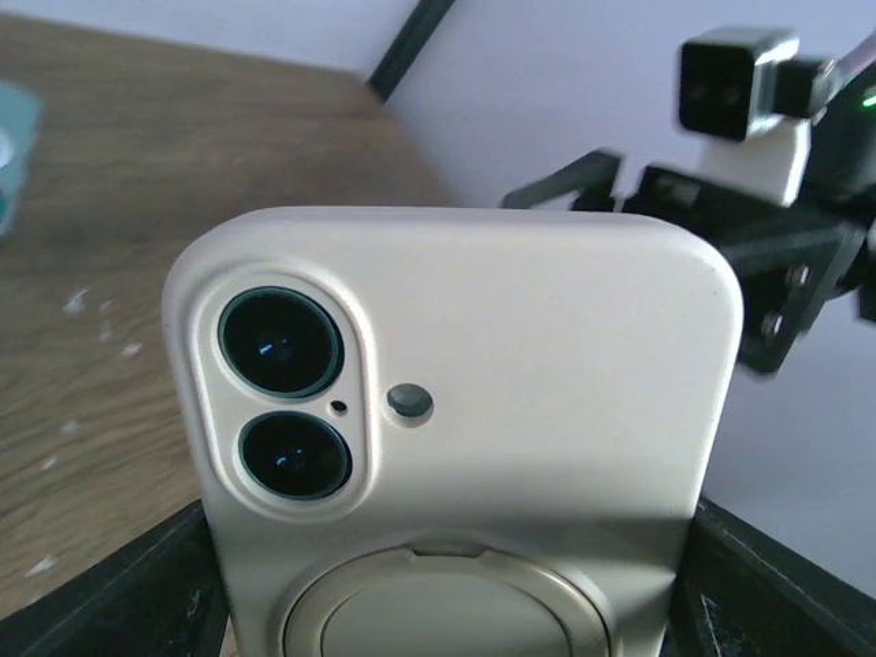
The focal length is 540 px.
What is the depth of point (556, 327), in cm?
7.0
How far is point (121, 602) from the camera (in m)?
0.067
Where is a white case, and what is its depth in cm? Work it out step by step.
Location: (509, 523)
Endpoints: (188, 432), (713, 432)
Apparent size = 713 − 188 = 525 px
Physical size ≈ 7.5 cm
Distance = focal length × physical size ÷ apparent size = 540 × 7.5 ÷ 525 = 7.7 cm
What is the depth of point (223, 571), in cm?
8.5
